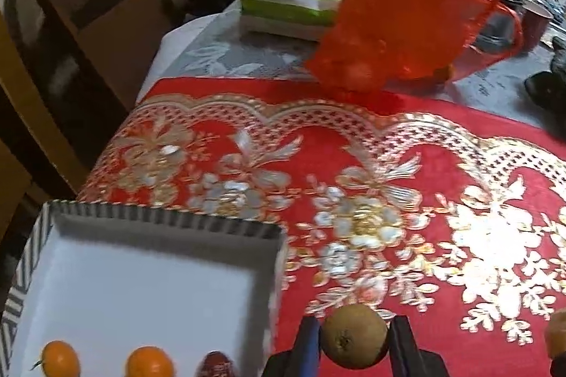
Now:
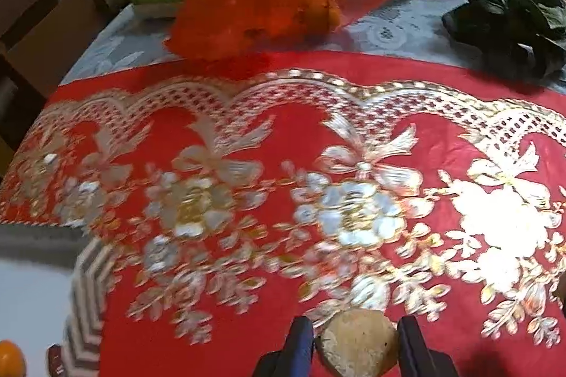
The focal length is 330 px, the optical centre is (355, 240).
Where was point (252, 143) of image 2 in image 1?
[407, 174]
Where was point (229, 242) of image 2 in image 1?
[403, 254]
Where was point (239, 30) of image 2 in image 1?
[378, 69]
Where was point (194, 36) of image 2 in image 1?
[336, 65]
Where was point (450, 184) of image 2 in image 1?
[548, 224]
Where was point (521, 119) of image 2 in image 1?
out of view
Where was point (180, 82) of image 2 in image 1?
[321, 104]
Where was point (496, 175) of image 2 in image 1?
out of view
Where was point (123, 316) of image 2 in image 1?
[300, 312]
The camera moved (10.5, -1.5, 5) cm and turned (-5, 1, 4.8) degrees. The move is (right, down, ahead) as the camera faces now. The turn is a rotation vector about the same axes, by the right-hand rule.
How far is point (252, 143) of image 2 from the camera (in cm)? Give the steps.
In image 1: (407, 174)
Lens distortion: too large to triangulate
Depth by eye ≈ 21.8 cm
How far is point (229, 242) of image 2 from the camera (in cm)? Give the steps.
In image 1: (403, 254)
Lens distortion: too large to triangulate
Depth by eye ≈ 18.7 cm
